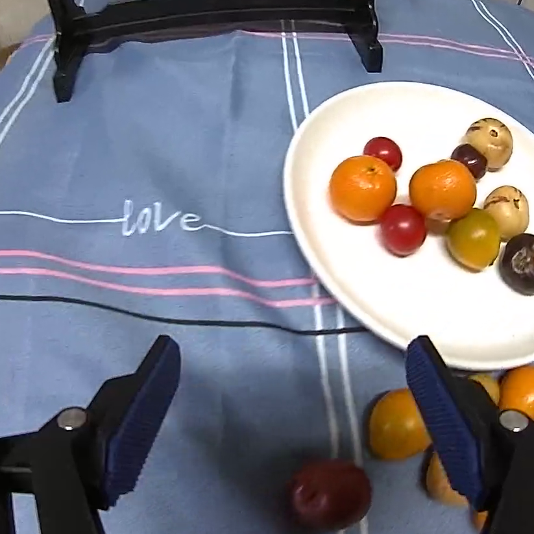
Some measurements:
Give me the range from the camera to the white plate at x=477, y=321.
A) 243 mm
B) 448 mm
A
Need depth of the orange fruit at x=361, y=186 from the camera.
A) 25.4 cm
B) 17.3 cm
A
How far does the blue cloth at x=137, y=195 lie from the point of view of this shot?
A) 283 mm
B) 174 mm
A
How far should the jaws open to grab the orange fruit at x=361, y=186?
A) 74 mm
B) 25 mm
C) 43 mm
C
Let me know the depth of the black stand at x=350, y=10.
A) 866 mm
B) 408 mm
B
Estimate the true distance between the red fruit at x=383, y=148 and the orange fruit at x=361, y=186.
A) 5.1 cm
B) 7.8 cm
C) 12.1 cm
A
